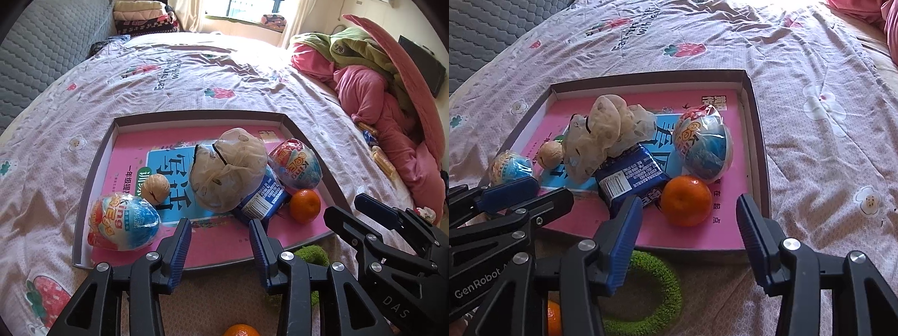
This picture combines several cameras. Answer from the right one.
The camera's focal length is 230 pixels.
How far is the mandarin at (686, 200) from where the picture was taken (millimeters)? about 160 mm
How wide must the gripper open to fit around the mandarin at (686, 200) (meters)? about 0.039 m
